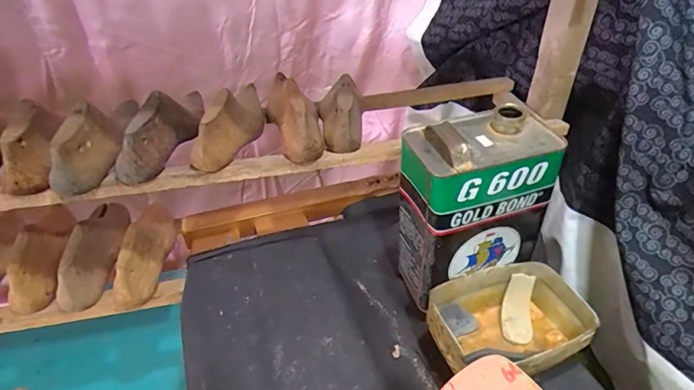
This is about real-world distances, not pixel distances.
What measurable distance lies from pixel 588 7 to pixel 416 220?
0.40 metres

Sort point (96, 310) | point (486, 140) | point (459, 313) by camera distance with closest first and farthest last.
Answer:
1. point (486, 140)
2. point (459, 313)
3. point (96, 310)

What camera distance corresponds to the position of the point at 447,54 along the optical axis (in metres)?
0.90

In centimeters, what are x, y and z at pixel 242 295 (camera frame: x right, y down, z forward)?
(-15.0, 14.5, 62.5)

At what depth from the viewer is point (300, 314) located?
597 mm

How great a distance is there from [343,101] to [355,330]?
307mm

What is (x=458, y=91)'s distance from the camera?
791 millimetres

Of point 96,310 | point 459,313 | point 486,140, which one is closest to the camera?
point 486,140

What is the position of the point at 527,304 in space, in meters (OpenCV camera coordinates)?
(0.241, 0.146, 0.578)

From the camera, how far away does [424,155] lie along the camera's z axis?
1.601 feet

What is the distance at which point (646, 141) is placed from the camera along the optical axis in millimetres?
574

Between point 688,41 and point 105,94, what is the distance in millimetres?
1025

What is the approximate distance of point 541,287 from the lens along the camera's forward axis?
1.914 feet

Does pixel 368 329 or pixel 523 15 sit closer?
pixel 368 329

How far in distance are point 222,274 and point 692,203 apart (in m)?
0.65

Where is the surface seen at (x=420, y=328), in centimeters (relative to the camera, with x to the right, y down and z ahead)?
(10.4, 18.9, 61.4)

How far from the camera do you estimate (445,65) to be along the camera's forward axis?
0.91 metres

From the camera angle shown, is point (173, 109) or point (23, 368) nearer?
point (173, 109)

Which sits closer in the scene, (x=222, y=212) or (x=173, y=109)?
(x=173, y=109)

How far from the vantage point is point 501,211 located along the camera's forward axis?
510 mm

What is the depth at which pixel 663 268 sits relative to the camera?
0.59 meters

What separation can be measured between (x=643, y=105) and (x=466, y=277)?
1.040 ft

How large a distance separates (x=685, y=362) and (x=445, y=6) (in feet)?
2.40
